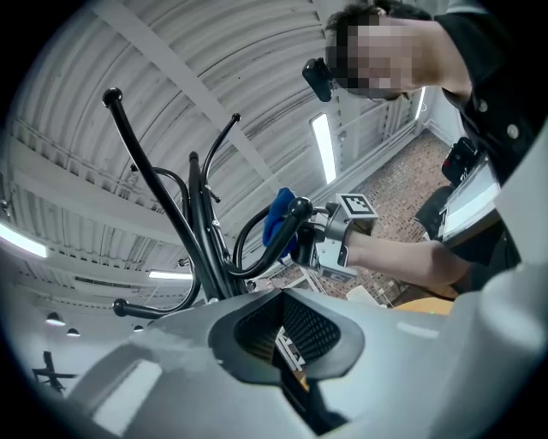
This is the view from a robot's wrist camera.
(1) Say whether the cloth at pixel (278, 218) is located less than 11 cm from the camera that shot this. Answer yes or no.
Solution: No.
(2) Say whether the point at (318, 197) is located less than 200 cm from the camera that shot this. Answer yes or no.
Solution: No.
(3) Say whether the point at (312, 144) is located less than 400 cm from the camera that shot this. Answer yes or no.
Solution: Yes.
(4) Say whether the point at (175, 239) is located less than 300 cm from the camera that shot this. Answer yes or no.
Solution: Yes.
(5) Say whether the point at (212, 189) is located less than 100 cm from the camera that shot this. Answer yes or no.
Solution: No.
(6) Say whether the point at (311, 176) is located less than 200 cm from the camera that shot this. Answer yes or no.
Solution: No.
